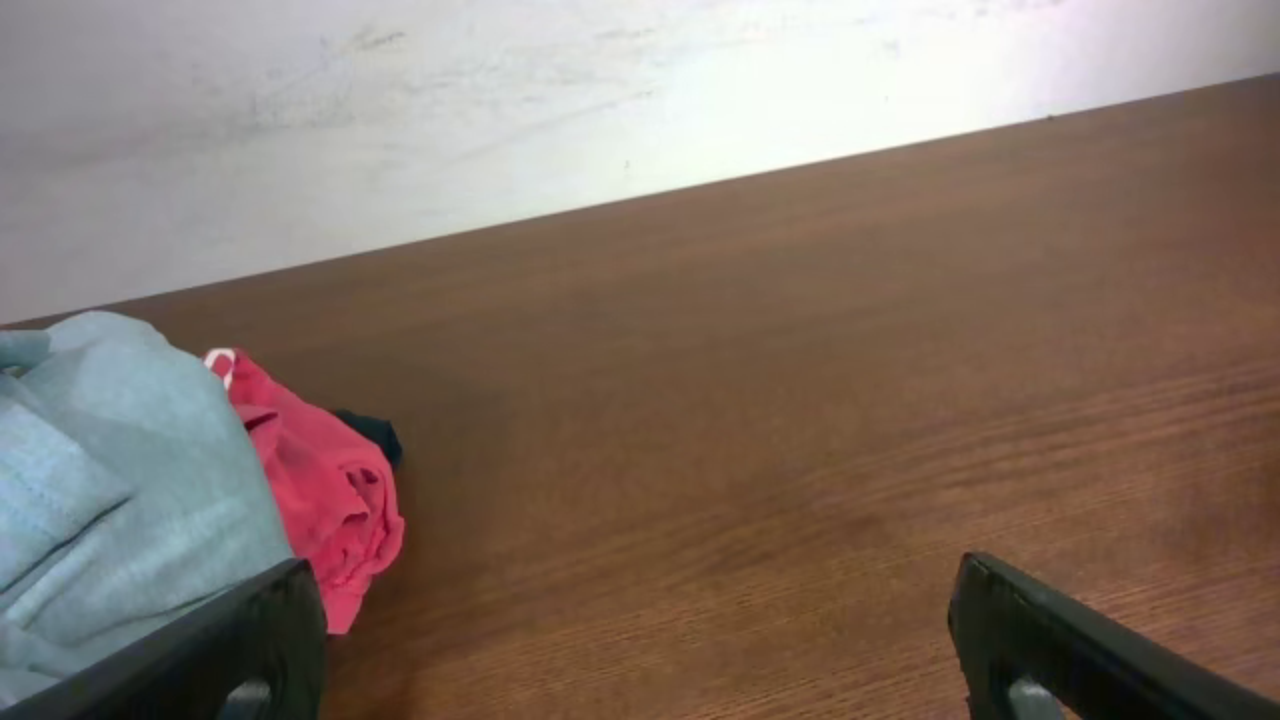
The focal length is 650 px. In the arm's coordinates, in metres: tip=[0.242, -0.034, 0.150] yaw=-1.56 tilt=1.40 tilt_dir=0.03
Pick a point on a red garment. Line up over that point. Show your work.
Red garment: at (327, 467)
Going straight down, the gripper lands: below the picture
Error right in the picture ≈ -0.143 m
Error up in the picture ≈ 0.136 m
Picture right, in the arm's axes = (cos(yaw), sin(yaw)) = (cos(-1.56), sin(-1.56)) = (0.011, -1.000)
Picture up, in the arm's axes = (-sin(yaw), cos(yaw)) = (1.000, 0.011)
Move = error right * picture right + error up * picture up = -0.143 * (0.011, -1.000) + 0.136 * (1.000, 0.011) = (0.134, 0.144) m
Goal = tip + move = (0.242, -0.034) + (0.134, 0.144) = (0.376, 0.110) m
Length of the move = sqrt(0.134^2 + 0.144^2) = 0.197 m
Lined up before moving (within 0.02 m)? 0.197 >= 0.02, so no
